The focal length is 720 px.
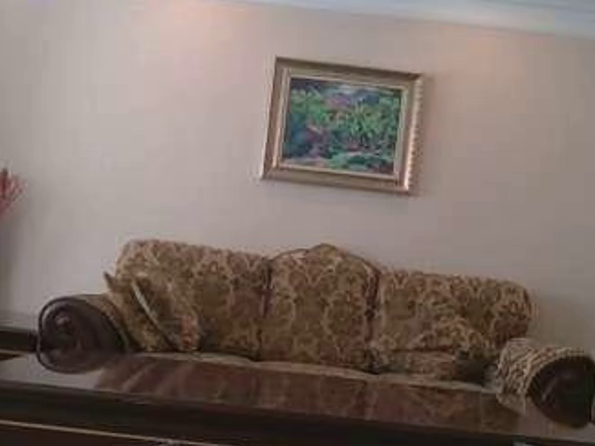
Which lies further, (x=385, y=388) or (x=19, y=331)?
(x=19, y=331)

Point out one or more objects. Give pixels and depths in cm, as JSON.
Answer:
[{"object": "table", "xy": [268, 419], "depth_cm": 166.0}]

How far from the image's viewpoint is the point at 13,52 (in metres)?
3.921

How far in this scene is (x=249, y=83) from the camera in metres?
3.891

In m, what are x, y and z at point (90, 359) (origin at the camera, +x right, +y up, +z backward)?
(-0.646, -0.428, -2.221)

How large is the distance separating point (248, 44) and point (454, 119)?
3.828 ft

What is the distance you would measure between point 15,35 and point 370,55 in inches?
74.33

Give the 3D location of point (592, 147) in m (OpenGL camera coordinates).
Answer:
(1.571, 0.402, -3.831)

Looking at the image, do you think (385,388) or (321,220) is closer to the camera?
(385,388)

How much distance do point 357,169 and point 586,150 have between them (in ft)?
4.019

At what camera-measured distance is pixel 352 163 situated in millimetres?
3829

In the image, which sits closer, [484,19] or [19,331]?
[19,331]

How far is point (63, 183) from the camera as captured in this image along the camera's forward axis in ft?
12.632

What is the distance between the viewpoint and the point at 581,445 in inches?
62.83

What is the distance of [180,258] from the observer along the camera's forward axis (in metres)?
3.495

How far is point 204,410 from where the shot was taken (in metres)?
1.662

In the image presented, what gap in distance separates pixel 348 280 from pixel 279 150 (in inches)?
32.23

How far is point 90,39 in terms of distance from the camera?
3925mm
